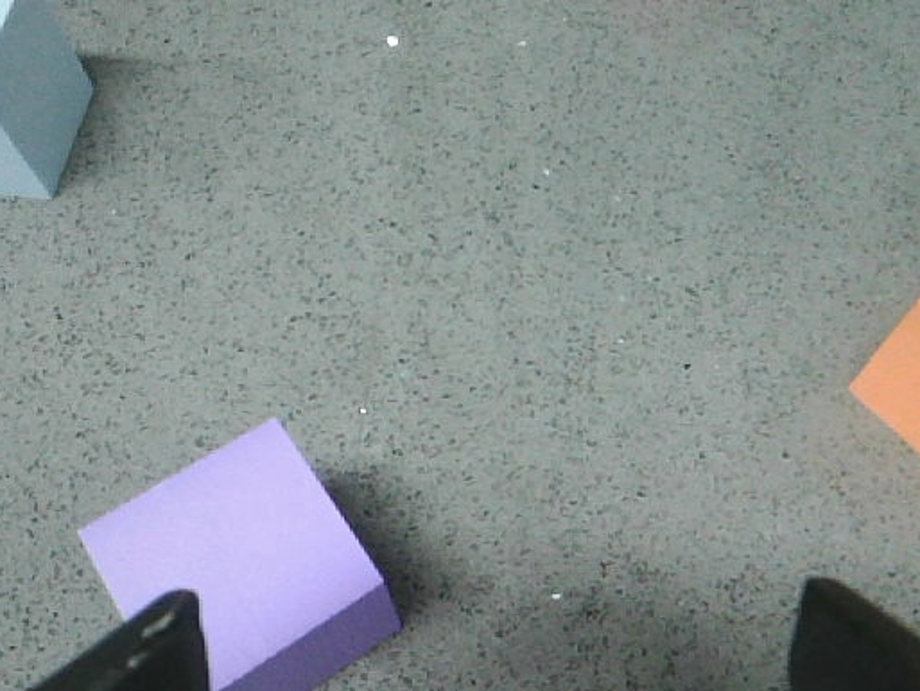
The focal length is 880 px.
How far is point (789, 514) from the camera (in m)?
0.310
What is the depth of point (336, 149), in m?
0.373
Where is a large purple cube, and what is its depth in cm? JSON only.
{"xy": [244, 530], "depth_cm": 24.2}
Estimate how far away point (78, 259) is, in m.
0.346
